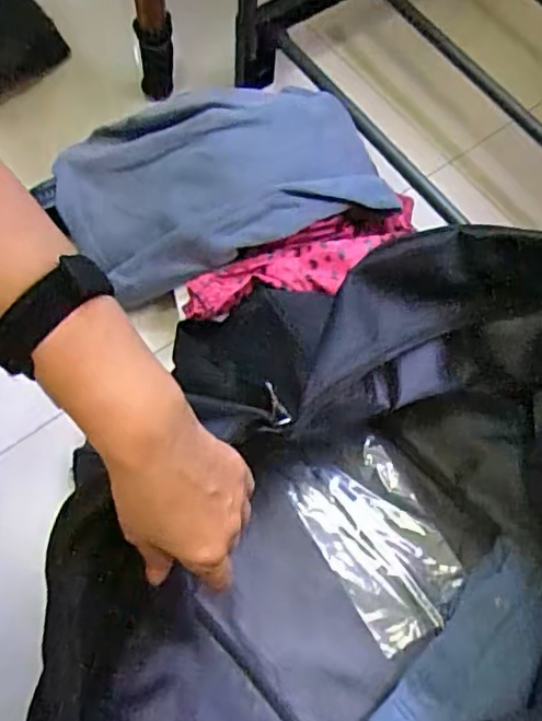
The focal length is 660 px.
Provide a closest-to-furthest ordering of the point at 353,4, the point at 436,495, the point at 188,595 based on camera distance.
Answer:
the point at 188,595 < the point at 436,495 < the point at 353,4

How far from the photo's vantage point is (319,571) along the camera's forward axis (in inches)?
22.78

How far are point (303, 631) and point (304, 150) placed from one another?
42.3 centimetres

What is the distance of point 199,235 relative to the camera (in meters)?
0.594

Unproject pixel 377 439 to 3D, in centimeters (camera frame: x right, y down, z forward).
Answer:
(9.8, 7.2, 60.8)

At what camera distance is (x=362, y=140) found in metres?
0.648

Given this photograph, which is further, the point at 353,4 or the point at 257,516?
the point at 353,4

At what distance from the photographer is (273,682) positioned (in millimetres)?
546

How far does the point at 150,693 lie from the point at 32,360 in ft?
0.943

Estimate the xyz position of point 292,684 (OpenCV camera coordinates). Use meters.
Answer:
(0.018, 0.266, 0.545)

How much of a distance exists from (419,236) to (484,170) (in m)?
0.305

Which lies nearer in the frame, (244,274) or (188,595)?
(188,595)

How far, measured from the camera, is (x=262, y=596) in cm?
57.1

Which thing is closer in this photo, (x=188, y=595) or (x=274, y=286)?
(x=188, y=595)

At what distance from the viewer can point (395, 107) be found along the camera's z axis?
0.780m

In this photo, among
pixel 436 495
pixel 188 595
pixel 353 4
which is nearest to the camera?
pixel 188 595

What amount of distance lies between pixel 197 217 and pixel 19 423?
0.272 meters

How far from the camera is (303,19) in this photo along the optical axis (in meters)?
0.740

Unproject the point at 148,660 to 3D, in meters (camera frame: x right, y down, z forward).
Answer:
(-0.088, 0.216, 0.478)

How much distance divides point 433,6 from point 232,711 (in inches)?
31.00

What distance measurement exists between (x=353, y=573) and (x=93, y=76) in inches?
35.64

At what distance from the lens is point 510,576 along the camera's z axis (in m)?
0.539

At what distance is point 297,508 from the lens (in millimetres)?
593
